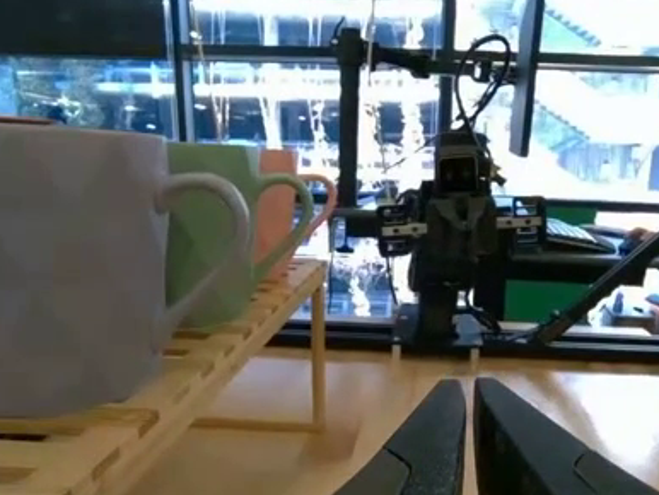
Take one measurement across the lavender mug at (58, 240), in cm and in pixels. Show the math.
Physical span ~ 10.1 cm
Endpoints: (51, 416), (64, 126)
Apparent span = sqrt((64 - 51)**2 + (416 - 126)**2) = 290 px
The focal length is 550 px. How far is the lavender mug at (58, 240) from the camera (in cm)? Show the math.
Depth = focal length * physical span / apparent span = 550 * 10.1 / 290 = 19.2 cm
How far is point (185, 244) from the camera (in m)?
0.254
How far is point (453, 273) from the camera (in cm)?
74.7
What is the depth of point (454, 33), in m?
3.284
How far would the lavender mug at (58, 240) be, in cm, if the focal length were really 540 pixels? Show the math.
Depth = focal length * physical span / apparent span = 540 * 10.1 / 290 = 18.8 cm
